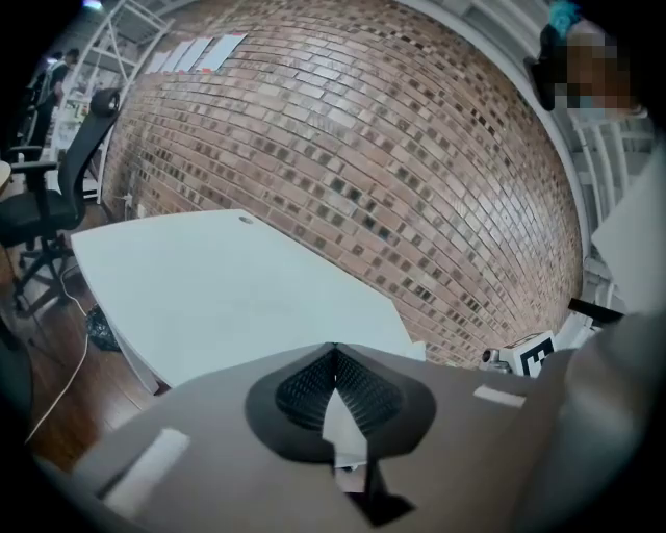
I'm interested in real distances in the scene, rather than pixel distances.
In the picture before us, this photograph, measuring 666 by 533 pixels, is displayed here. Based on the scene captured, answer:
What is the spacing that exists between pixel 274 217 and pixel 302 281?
1.191 feet

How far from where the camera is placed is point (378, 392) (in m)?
0.060

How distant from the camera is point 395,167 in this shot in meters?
0.536

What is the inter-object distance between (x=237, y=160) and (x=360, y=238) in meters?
0.637

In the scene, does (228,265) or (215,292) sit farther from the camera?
(228,265)

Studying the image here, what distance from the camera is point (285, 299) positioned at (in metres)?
0.321

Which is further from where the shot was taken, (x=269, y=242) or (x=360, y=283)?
(x=360, y=283)

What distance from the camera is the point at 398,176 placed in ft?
1.795

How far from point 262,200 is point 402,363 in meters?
0.707

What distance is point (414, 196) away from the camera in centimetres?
56.8

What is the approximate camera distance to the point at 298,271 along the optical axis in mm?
454

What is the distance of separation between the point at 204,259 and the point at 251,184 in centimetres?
47.0

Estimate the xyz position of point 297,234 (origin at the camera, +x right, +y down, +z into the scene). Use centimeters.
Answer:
(-14.5, -12.8, 64.8)

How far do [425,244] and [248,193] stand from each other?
80.2 cm

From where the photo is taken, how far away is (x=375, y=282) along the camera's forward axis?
27.61 inches

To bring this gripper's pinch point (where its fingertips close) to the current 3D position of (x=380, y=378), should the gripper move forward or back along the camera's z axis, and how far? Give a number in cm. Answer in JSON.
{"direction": "back", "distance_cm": 4.9}

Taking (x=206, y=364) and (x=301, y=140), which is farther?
(x=301, y=140)

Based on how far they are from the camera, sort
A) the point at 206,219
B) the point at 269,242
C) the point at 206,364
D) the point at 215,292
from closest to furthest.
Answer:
the point at 206,364 → the point at 215,292 → the point at 206,219 → the point at 269,242

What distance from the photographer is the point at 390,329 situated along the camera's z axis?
0.462m

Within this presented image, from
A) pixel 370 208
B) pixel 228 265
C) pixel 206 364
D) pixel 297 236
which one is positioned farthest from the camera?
pixel 297 236

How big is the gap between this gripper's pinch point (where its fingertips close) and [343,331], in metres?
0.251

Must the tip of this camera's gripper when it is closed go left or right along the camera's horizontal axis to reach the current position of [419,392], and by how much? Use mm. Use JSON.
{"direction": "right", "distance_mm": 25}

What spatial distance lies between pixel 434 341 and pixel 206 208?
4.797ft

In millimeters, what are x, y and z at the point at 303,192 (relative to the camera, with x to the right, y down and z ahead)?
(-113, -292, 589)

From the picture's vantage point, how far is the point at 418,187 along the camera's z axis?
55.5 centimetres

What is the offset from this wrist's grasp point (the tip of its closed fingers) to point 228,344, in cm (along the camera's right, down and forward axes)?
(-14.4, 5.1, 6.3)

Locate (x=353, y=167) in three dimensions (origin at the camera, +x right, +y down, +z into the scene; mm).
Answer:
(84, -380, 548)
